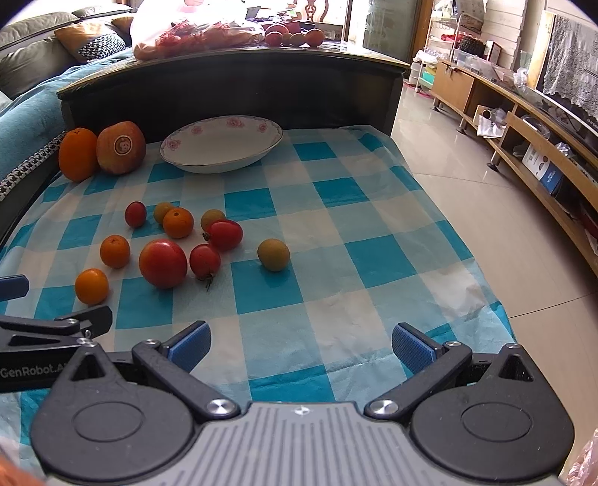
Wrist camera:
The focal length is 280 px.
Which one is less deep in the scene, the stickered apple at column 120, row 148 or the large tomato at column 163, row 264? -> The large tomato.
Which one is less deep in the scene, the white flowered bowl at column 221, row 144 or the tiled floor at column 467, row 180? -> The white flowered bowl.
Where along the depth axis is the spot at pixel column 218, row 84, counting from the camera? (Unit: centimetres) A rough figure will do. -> 37 centimetres.
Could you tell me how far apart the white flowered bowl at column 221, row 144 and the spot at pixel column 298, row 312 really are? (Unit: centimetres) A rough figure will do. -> 31 centimetres.
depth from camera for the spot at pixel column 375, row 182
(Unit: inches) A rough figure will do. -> 14 inches.
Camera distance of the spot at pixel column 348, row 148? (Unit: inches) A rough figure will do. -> 16 inches.
